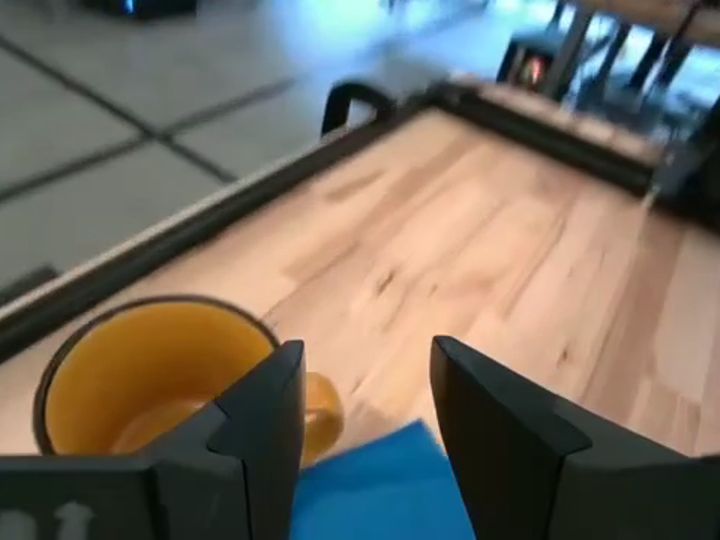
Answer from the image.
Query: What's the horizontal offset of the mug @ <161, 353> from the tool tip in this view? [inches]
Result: left by 4.0 in
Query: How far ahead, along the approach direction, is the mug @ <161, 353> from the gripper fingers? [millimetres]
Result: 146 mm
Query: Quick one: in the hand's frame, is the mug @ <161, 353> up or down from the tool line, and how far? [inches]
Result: down by 3.1 in
